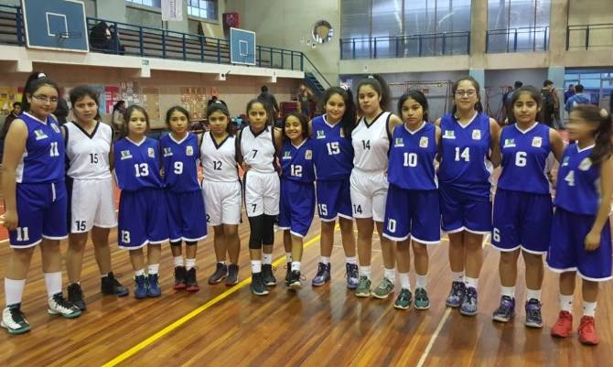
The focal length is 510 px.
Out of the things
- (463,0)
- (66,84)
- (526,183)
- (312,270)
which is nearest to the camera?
(526,183)

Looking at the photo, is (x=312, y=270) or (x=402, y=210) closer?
(x=402, y=210)

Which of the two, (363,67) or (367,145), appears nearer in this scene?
(367,145)

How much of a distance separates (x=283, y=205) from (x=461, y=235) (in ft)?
4.88

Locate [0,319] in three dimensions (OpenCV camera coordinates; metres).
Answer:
(-2.36, 1.05, 3.97)

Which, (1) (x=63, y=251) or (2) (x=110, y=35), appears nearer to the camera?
(1) (x=63, y=251)

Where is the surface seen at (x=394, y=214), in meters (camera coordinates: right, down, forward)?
(0.67, 0.23, 3.89)

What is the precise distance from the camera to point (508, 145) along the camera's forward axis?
3.51 m

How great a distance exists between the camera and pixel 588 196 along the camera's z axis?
3.23 meters

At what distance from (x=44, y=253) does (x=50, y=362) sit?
2.98ft

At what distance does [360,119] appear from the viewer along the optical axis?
4.16 meters

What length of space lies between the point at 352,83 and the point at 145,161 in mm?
20492

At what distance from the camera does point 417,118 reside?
3.73 m

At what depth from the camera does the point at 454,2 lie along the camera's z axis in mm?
21531

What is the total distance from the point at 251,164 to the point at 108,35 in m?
10.8

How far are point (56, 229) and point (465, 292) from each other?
3095 mm

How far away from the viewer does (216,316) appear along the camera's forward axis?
157 inches

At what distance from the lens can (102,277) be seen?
14.6 feet

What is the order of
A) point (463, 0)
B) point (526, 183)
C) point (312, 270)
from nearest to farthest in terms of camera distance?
1. point (526, 183)
2. point (312, 270)
3. point (463, 0)

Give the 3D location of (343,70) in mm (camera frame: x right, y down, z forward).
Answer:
(1673, -5123, 23250)

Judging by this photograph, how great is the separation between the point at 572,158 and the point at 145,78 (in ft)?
46.1

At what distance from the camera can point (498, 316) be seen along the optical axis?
3793 millimetres

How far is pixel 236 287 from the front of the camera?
4629mm
